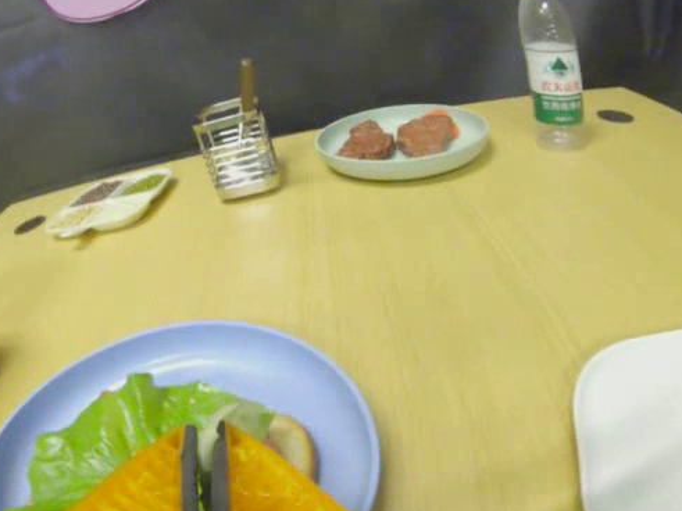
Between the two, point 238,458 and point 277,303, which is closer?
point 238,458

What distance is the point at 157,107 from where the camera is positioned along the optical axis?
2.600 feet

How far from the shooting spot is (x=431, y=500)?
183 millimetres

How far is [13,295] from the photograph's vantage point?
16.05 inches

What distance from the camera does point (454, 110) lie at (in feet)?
1.98

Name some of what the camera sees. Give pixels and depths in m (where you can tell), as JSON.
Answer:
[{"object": "blue plate", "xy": [286, 370], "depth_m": 0.251}, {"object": "stick", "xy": [247, 84]}, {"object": "bread slice", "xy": [295, 445], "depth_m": 0.197}, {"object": "water bottle", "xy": [549, 67]}, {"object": "pale wooden table", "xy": [496, 267], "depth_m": 0.340}, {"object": "white square tray", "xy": [675, 433]}]

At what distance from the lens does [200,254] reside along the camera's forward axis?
0.43 meters

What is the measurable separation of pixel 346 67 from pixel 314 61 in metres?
0.06

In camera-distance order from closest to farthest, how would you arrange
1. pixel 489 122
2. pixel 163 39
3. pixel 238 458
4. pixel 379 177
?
pixel 238 458 < pixel 379 177 < pixel 489 122 < pixel 163 39

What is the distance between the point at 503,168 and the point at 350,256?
0.802 ft

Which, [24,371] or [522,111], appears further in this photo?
[522,111]

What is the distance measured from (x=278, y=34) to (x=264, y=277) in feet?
1.98

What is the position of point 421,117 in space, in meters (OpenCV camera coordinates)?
(0.122, -0.218, 0.611)

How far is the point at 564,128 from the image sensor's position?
1.594ft

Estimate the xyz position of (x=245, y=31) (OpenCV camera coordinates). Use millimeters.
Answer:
(-148, -471, 728)

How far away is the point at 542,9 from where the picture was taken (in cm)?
40.5

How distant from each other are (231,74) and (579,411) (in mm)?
811

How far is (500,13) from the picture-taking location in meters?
0.72
